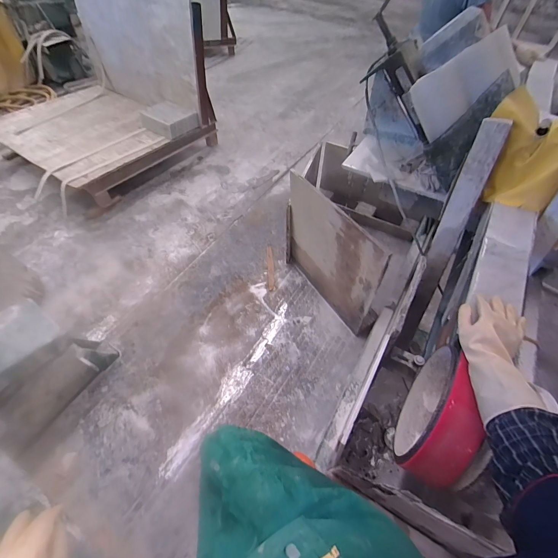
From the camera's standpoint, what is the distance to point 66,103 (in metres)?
2.17

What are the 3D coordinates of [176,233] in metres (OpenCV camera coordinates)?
(-0.615, -0.270, 1.761)

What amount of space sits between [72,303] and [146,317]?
389 millimetres

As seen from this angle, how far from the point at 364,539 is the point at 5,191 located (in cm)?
266.3

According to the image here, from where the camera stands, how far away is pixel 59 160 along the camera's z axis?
1.75m

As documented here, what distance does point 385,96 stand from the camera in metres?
0.99

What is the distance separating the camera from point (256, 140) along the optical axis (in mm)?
2339

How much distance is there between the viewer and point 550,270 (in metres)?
0.94

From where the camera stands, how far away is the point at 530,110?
694 millimetres

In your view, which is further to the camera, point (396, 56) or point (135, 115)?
point (135, 115)

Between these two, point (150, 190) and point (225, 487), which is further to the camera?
point (150, 190)

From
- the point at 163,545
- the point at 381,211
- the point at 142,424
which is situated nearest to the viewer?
the point at 163,545

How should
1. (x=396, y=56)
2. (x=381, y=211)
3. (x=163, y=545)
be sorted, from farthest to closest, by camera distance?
(x=381, y=211) → (x=163, y=545) → (x=396, y=56)

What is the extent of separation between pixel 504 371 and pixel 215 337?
113.9 centimetres

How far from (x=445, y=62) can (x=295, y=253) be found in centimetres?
99.6

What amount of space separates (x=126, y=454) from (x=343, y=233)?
1.16 meters

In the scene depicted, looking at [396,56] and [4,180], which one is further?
[4,180]

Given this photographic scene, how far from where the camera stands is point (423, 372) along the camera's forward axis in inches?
29.70

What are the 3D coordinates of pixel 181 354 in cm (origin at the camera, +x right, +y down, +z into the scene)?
(-44.5, 34.4, 134.7)

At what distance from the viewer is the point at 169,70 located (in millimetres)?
1877

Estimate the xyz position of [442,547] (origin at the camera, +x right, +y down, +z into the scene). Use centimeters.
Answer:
(37.6, 61.8, 67.9)

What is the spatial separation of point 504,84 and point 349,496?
95.0 cm

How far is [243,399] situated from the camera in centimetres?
122.8
